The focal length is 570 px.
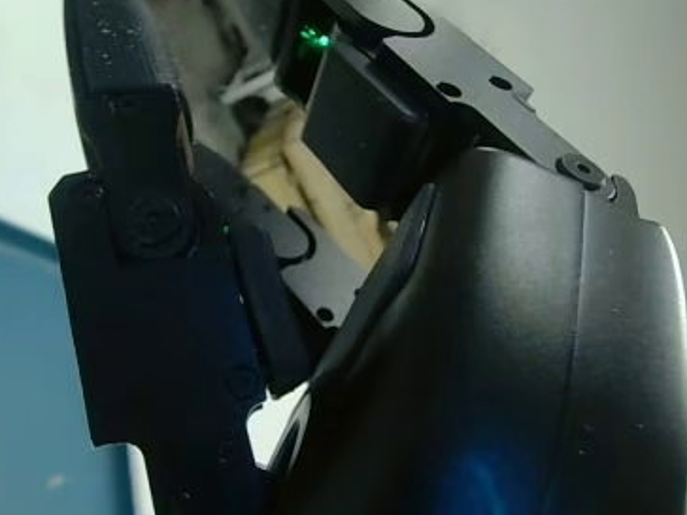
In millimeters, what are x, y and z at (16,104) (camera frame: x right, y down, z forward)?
(-220, -103, 364)

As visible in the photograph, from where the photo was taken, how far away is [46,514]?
10.73 inches

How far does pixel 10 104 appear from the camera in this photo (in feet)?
1.178

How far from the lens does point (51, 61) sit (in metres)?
0.424

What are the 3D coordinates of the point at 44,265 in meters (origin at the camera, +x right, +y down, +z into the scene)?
(-0.183, 0.004, 0.331)

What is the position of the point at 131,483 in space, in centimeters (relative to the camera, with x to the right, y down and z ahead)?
(-13.4, 14.3, 34.0)

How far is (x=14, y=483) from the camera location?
0.260 m

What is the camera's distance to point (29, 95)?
1.252ft

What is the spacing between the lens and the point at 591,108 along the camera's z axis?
11.787ft

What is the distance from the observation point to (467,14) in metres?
3.596

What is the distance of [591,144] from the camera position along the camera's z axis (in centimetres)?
364.3

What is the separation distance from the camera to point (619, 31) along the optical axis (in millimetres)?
3486
